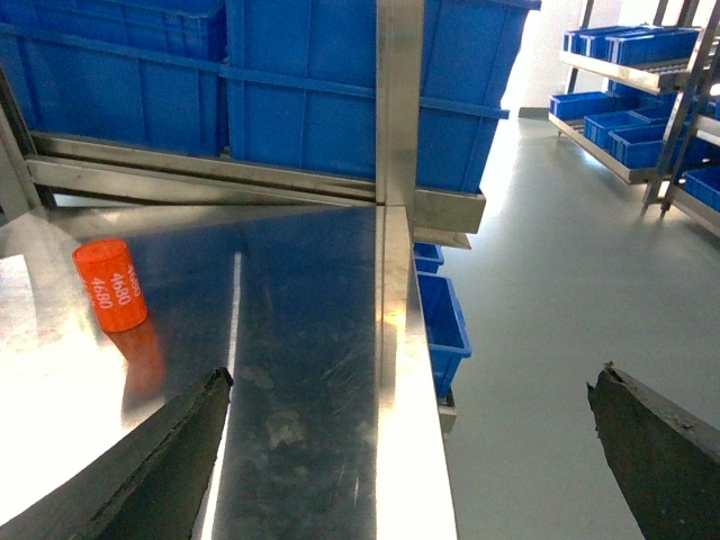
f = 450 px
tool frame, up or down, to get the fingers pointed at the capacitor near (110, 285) down
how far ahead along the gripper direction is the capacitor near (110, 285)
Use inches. around 11.4 inches
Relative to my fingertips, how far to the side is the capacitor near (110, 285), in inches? 10.1 inches to the left
